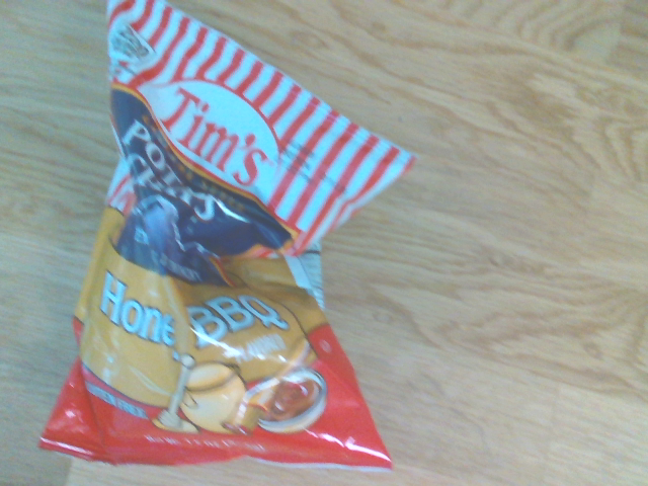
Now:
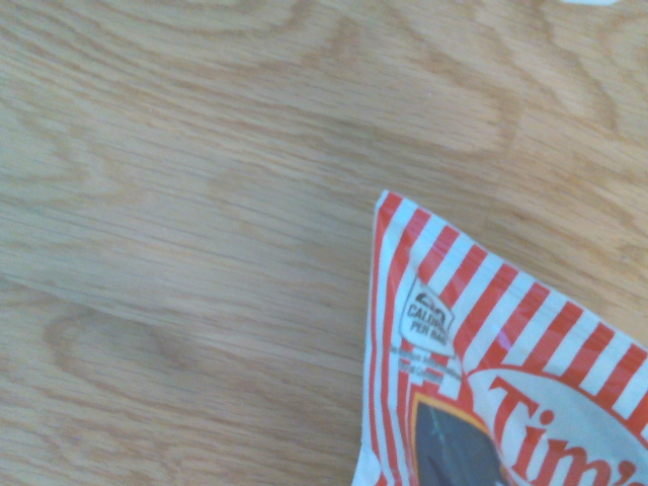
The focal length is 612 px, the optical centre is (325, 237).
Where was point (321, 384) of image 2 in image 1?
[81, 128]
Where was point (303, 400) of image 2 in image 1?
[68, 139]
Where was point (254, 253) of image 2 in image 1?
[29, 44]
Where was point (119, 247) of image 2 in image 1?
out of view
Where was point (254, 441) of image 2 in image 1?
[36, 166]
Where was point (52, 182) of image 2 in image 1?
out of view
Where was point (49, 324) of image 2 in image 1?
out of view
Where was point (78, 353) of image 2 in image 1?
out of view
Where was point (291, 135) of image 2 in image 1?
out of view
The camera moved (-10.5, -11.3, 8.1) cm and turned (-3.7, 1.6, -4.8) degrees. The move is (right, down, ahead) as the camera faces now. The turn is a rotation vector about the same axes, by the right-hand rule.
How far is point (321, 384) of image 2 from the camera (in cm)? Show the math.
Match in image 1: (81, 128)
Lens distortion: small
With the camera's turn undone = (81, 128) rotated by (3.7, -1.6, 4.8) degrees = (69, 64)
Parallax in y = 64 - 384 = -320 px
Pixels from centre = 64 - 237 = -173 px
Depth = (focal length * move down - pixels from centre * move ahead) / parallax = (612 * (-11.3) - (-173) * 8.1) / (-320) = (-6915.6 - (-1401.3)) / (-320) = -5514.3 / (-320) = 17.2 cm
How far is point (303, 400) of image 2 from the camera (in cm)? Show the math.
Match in image 1: (68, 139)
Lens distortion: small
With the camera's turn undone = (68, 139) rotated by (3.7, -1.6, 4.8) degrees = (55, 74)
Parallax in y = 74 - 400 = -326 px
Pixels from centre = 74 - 237 = -163 px
Depth = (focal length * move down - pixels from centre * move ahead) / parallax = (612 * (-11.3) - (-163) * 8.1) / (-326) = (-6915.6 - (-1320.3)) / (-326) = -5595.3 / (-326) = 17.2 cm
